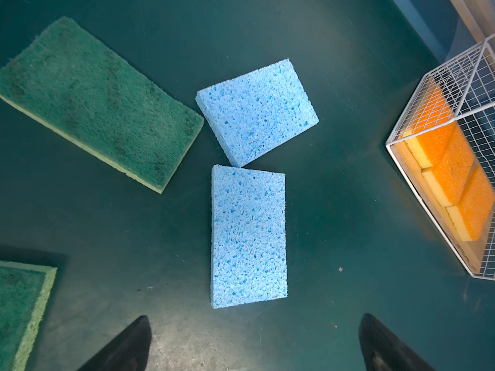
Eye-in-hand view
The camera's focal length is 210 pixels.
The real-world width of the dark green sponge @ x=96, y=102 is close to 7.8 centimeters.
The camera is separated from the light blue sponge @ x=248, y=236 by 19.6 centimeters.
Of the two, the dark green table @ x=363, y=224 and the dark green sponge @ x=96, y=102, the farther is the dark green table.
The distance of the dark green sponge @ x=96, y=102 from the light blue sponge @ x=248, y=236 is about 15.9 centimeters.
